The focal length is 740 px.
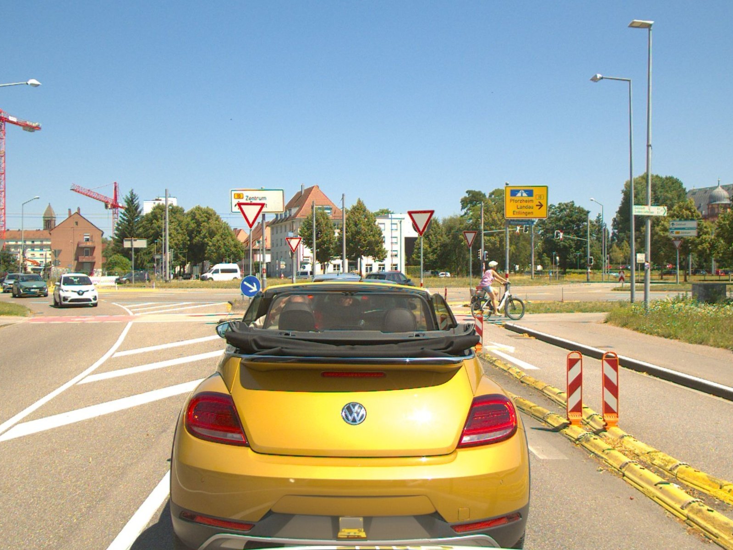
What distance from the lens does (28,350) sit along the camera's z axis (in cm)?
1592

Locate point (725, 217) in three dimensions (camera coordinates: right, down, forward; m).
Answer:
(12.12, -1.87, 25.17)

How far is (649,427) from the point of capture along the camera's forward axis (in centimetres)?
758

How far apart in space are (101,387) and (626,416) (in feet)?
22.0

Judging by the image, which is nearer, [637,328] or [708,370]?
[708,370]

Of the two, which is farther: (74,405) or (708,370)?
(708,370)

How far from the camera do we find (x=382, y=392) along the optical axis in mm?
3411

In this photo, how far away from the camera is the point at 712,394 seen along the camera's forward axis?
976cm

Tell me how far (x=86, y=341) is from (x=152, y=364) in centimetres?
599

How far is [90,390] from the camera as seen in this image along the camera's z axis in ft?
32.0

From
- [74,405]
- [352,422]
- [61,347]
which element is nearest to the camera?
[352,422]

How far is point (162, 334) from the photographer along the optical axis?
61.0 feet

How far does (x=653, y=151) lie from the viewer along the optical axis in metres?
21.1

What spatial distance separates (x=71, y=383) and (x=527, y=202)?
61.1ft

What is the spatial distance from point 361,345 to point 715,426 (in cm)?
548

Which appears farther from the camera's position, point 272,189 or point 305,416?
point 272,189

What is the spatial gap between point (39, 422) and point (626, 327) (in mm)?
14692

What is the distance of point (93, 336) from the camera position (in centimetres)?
1881

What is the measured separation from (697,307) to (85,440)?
19.1 metres

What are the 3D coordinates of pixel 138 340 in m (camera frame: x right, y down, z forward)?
(-5.31, 1.46, 17.17)

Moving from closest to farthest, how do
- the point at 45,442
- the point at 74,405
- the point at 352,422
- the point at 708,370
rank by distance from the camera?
the point at 352,422
the point at 45,442
the point at 74,405
the point at 708,370

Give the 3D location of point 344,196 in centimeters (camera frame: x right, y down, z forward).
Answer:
(-227, -773, 7643)

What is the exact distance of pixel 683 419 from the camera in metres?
8.00
